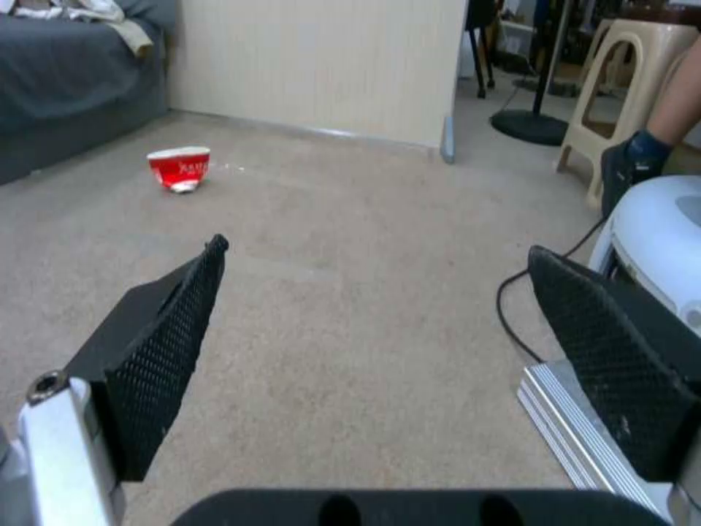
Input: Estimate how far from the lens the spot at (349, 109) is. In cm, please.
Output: 140.6 cm.
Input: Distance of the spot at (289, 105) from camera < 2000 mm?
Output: Yes.
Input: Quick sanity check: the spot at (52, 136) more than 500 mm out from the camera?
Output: Yes.
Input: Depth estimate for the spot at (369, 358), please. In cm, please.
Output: 56.3 cm.
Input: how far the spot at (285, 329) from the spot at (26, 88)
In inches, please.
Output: 35.1 in.
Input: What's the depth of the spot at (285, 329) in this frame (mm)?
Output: 600 mm.
